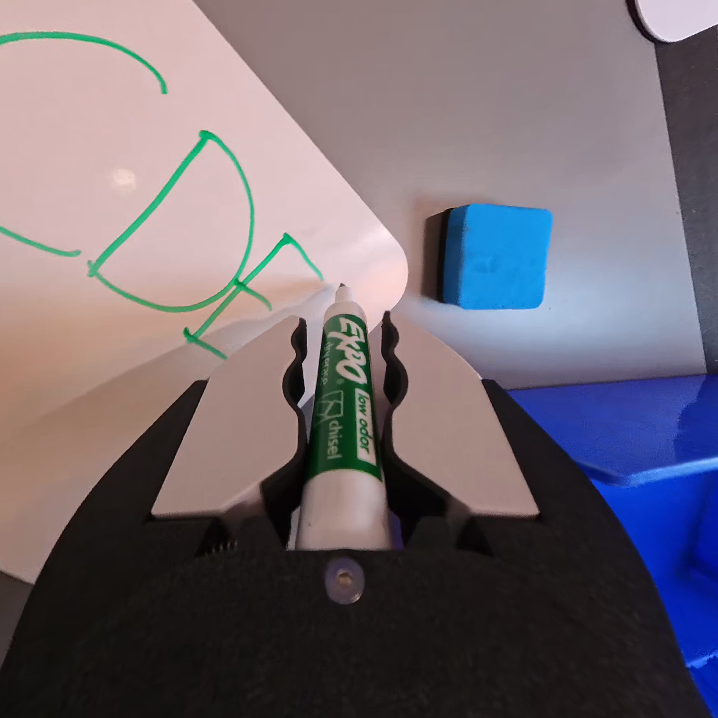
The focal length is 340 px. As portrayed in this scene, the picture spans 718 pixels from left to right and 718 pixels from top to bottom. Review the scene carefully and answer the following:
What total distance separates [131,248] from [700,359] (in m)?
0.370

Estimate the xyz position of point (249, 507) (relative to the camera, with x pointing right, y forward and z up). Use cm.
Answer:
(-2.1, 6.6, -2.8)

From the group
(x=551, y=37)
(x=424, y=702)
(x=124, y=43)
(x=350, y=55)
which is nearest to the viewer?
(x=424, y=702)

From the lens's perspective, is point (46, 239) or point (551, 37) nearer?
point (46, 239)

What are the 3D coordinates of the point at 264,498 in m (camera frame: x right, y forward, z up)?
(-0.019, 0.068, -0.027)

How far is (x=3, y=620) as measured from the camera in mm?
155

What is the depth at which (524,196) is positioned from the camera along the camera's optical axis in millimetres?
185

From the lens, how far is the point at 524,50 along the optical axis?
16.5cm

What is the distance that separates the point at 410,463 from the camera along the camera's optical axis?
7.2cm

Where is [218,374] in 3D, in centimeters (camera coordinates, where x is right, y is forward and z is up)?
(-4.0, 9.4, -0.4)

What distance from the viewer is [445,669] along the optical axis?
0.144 feet

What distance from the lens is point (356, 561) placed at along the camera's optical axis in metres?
0.053

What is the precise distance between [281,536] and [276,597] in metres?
0.144

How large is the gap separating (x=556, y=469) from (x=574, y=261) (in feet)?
0.585

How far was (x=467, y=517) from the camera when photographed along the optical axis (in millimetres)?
65

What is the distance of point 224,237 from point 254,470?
0.112 metres

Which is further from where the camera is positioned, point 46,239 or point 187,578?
point 46,239

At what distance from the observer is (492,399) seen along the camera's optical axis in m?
0.090

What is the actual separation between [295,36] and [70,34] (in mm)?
82

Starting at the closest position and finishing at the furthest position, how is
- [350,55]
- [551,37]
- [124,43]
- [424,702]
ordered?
[424,702]
[124,43]
[350,55]
[551,37]

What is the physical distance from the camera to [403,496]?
7.3cm

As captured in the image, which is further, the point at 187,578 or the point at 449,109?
the point at 449,109

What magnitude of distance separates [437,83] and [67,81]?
0.497 feet
